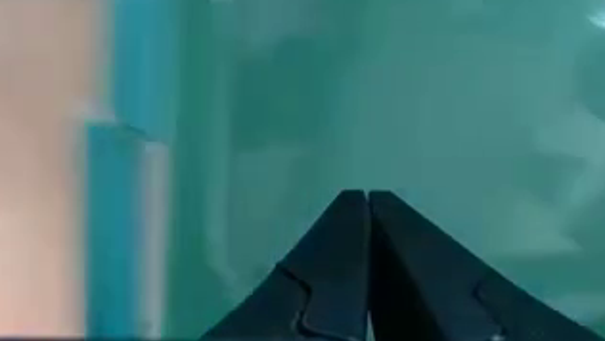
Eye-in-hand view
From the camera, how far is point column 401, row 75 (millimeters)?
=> I'd estimate 180 mm.
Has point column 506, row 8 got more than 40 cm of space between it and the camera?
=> nope
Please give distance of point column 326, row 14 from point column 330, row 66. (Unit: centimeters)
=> Best guess: 1.5 cm.
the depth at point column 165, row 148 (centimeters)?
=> Looks like 16.8 cm.
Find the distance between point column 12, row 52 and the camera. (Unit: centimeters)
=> 15.4 cm, roughly.
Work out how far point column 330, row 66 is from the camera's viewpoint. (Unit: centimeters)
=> Point column 330, row 66 sits about 17.5 cm away.
